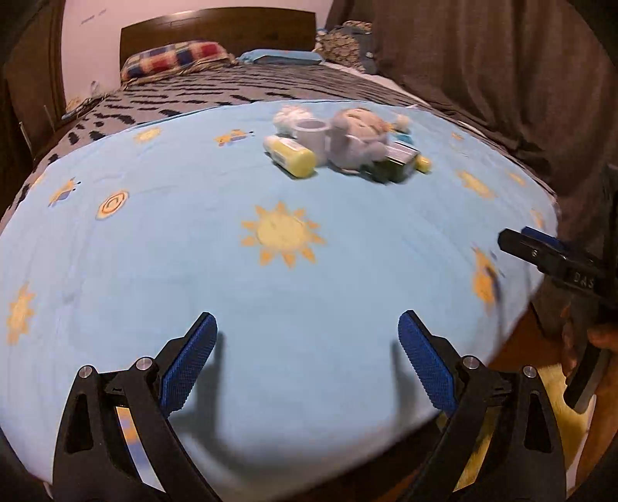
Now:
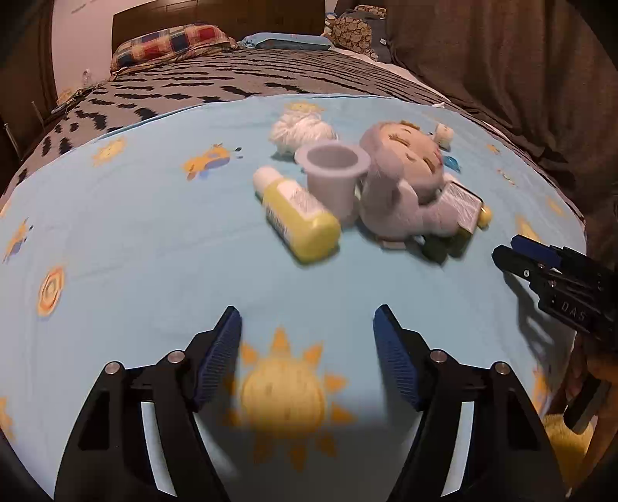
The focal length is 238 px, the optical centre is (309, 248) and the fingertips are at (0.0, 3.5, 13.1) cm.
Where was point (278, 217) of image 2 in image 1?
[279, 153]
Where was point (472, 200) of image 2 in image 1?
[408, 150]
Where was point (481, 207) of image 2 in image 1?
[417, 155]
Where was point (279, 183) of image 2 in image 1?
[280, 139]
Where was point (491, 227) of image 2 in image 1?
[434, 174]
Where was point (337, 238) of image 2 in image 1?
[315, 165]
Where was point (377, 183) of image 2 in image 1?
[335, 134]
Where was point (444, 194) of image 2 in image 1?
[386, 147]
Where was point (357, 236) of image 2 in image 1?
[328, 169]
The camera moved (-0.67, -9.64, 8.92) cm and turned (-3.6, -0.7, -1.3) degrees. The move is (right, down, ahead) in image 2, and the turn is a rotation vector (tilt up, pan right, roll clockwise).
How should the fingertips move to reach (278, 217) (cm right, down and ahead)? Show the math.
In image 1: (279, 153)
Lens distortion: too large to triangulate
Depth by eye: about 14.2 cm
Right of the camera = (x - centre x) * depth / focal length = (278 - 309) * 14.2 / 238 = -1.8 cm
Down from the camera = (y - centre y) * depth / focal length = (217 - 248) * 14.2 / 238 = -1.8 cm
Offset = (right, down, depth) - fingertips = (-1.8, -1.8, 14.2) - (0.0, 3.5, 13.1) = (-1.8, -5.3, 1.1) cm
If I closed now, would that point be between the fingertips? no
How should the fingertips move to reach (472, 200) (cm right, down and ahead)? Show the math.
In image 1: (408, 150)
Lens distortion: too large to triangulate
Depth by eye: about 16.5 cm
Right of the camera: about 13.8 cm
Down from the camera: about -4.1 cm
Offset = (right, down, depth) - fingertips = (13.8, -4.1, 16.5) - (0.0, 3.5, 13.1) = (13.8, -7.6, 3.4) cm
If I closed now, would that point be between the fingertips? no
